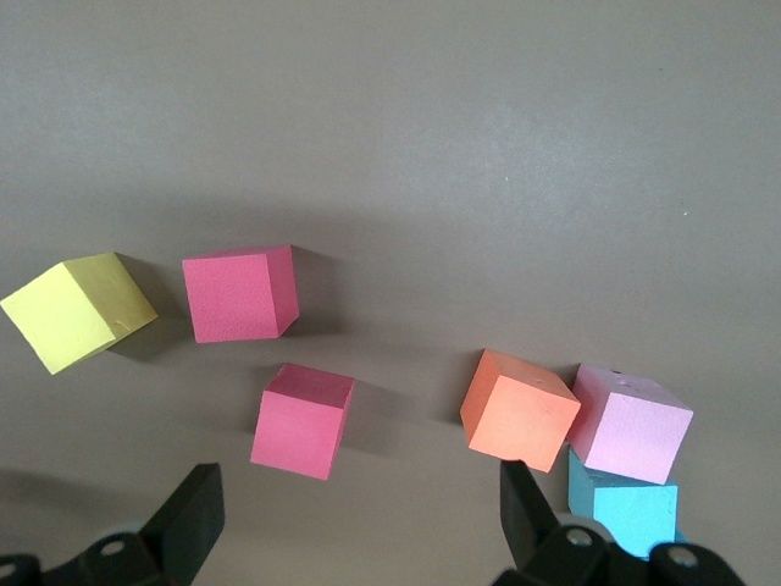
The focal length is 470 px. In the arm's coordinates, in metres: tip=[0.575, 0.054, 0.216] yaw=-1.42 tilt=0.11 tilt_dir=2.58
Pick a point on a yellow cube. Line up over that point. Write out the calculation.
Yellow cube: pixel (86, 304)
Where the gripper would land: (396, 315)
Gap right in the image: about -0.215 m
Gap up in the image: about 0.022 m
Image right, in the arm's axes = (cos(yaw), sin(yaw)) = (cos(-1.42), sin(-1.42)) = (0.150, -0.989)
Image up, in the arm's axes = (-sin(yaw), cos(yaw)) = (0.989, 0.150)
Move = gap right * image right + gap up * image up = -0.215 * (0.150, -0.989) + 0.022 * (0.989, 0.150) = (-0.010, 0.216) m
Goal = tip + move = (0.575, 0.054) + (-0.010, 0.216) = (0.565, 0.270) m
Distance to move = sqrt((-0.010)^2 + 0.216^2) = 0.216 m
Lined up already (within 0.02 m)? 0.216 >= 0.02, so no
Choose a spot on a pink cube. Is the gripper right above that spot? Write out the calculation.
Pink cube: pixel (242, 298)
Where the gripper would land: (396, 315)
Gap right in the image: about -0.101 m
Gap up in the image: about 0.026 m
Image right, in the arm's axes = (cos(yaw), sin(yaw)) = (cos(-1.42), sin(-1.42)) = (0.150, -0.989)
Image up, in the arm's axes = (-sin(yaw), cos(yaw)) = (0.989, 0.150)
Move = gap right * image right + gap up * image up = -0.101 * (0.150, -0.989) + 0.026 * (0.989, 0.150) = (0.011, 0.104) m
Goal = tip + move = (0.575, 0.054) + (0.011, 0.104) = (0.586, 0.158) m
Distance to move = sqrt(0.011^2 + 0.104^2) = 0.105 m
Lined up (within 0.02 m)? 0.105 >= 0.02, so no
